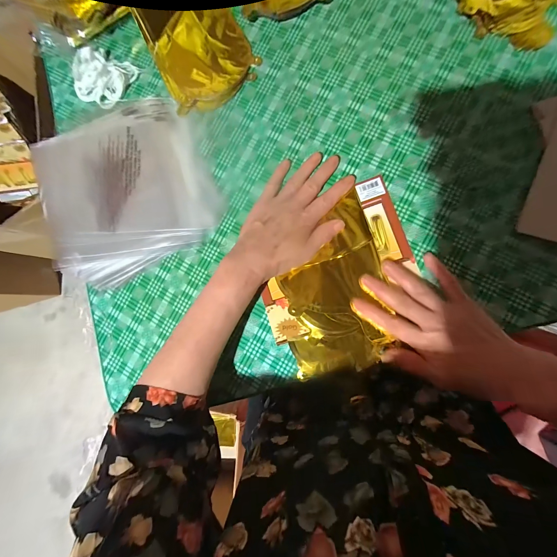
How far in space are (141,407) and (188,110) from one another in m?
0.391

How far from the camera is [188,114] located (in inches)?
15.00

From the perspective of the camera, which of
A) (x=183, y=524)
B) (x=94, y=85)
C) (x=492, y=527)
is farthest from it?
(x=94, y=85)

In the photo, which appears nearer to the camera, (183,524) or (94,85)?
(183,524)

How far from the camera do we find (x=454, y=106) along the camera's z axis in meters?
0.341

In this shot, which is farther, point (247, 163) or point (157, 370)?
point (247, 163)

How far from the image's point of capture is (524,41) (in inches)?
13.20

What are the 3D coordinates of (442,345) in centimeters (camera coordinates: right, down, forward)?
(17.3, 7.1, 28.7)

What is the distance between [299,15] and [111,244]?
16.41 inches

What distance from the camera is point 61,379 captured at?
1154 mm

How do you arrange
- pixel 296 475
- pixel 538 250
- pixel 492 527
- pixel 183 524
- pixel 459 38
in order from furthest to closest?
pixel 459 38, pixel 538 250, pixel 296 475, pixel 183 524, pixel 492 527

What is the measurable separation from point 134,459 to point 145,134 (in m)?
0.404

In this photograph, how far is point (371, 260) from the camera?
33.5 centimetres

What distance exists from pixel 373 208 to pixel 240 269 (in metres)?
0.186

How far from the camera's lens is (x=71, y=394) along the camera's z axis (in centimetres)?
115.3

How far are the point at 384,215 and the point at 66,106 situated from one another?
19.67 inches

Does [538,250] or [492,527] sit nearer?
[492,527]

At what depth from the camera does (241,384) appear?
1.116 ft

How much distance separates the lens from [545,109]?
0.310m

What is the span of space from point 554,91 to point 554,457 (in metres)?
0.571

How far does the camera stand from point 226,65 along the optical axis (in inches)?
15.00

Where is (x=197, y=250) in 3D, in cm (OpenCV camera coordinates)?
(-11.2, -4.0, 36.1)

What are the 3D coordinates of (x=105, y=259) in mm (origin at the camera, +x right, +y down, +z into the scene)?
(-246, -27, 369)
